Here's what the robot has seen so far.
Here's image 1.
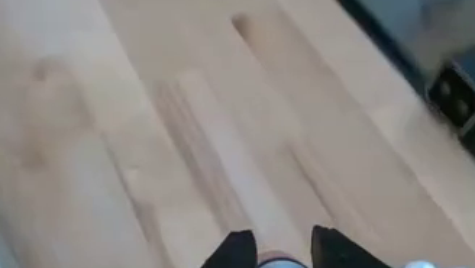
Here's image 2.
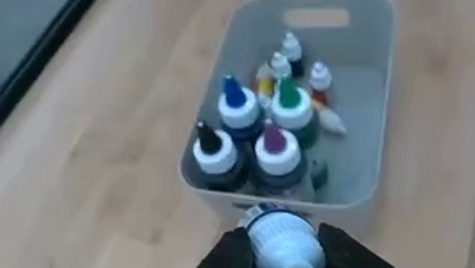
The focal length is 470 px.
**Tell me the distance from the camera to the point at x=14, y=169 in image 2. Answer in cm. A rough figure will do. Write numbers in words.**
Forty-eight centimetres

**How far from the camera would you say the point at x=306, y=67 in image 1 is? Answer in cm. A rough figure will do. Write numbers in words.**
Thirty-eight centimetres

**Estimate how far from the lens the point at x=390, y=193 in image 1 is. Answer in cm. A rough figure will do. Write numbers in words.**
Thirty-three centimetres

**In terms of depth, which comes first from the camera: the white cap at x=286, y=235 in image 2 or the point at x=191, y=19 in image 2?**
The white cap at x=286, y=235 in image 2

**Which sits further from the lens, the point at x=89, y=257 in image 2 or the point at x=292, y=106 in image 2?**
The point at x=89, y=257 in image 2

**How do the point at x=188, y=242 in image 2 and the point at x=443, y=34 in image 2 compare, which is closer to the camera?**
The point at x=188, y=242 in image 2

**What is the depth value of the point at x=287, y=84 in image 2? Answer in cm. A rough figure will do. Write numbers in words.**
Thirty-two centimetres

